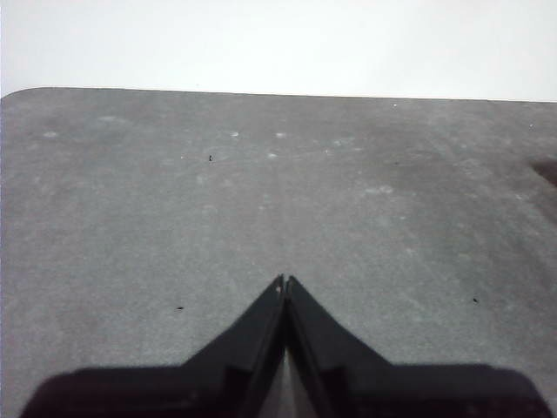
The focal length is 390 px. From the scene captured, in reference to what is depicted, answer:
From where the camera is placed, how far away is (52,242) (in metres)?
0.327

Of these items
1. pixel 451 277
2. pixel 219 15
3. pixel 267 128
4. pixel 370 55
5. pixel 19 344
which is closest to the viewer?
pixel 19 344

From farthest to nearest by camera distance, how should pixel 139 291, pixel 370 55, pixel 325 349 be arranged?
pixel 370 55 → pixel 139 291 → pixel 325 349

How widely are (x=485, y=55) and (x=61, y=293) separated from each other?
2.455 ft

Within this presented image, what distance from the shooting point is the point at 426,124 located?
623 millimetres

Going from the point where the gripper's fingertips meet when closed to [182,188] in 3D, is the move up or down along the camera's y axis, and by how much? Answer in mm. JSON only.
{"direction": "up", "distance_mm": 49}

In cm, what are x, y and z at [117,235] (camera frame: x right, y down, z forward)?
(-14.3, 2.2, 34.1)

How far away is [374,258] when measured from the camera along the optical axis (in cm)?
33.5

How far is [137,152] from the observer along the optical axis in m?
0.478

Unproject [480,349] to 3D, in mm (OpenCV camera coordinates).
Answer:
(129, 92, 262)

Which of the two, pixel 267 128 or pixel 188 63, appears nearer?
pixel 267 128

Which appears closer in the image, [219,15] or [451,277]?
[451,277]

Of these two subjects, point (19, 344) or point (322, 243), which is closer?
point (19, 344)

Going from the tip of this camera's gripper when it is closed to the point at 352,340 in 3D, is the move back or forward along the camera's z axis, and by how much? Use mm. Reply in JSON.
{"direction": "back", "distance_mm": 44}

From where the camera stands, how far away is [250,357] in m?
0.081

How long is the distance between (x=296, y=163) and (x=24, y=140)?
1.098 ft

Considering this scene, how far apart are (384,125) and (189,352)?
0.473 m

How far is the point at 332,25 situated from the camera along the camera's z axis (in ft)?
2.160

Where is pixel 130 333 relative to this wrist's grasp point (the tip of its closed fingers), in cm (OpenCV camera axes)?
(-9.9, 5.3, 12.2)

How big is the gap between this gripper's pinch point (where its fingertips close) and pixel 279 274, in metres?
0.179

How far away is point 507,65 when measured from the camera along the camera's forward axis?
72.3 centimetres

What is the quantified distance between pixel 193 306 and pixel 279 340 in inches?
7.15

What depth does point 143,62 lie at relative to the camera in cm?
66.2

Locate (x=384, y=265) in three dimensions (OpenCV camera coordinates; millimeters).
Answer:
(83, 46, 329)

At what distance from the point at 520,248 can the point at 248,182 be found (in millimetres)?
272

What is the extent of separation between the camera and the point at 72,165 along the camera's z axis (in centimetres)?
44.2

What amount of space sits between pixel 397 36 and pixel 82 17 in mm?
510
